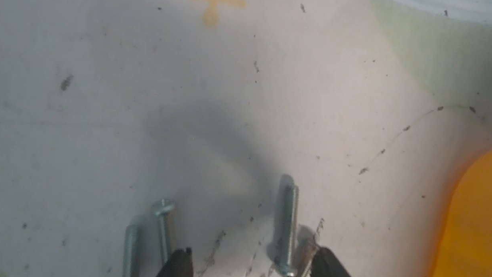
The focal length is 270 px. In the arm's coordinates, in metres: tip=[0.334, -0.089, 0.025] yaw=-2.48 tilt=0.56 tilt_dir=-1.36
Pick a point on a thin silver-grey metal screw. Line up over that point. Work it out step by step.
Thin silver-grey metal screw: pixel (284, 262)
Going straight down, the gripper lands at: (241, 233)
Error right in the image ≈ 0.019 m
Error up in the image ≈ -0.013 m
Image right, in the arm's axes = (cos(yaw), sin(yaw)) = (cos(-2.48), sin(-2.48)) = (-0.789, -0.614)
Image up, in the arm's axes = (-sin(yaw), cos(yaw)) = (0.614, -0.789)
Move = error right * image right + error up * image up = 0.019 * (-0.789, -0.614) + (-0.013) * (0.614, -0.789) = (-0.023, -0.001) m
New position = tip + move = (0.334, -0.089) + (-0.023, -0.001) = (0.311, -0.090) m
Length of the move = sqrt((-0.023)^2 + (-0.001)^2) = 0.023 m
Lined up before moving (within 0.02 m)? 0.023 >= 0.02, so no
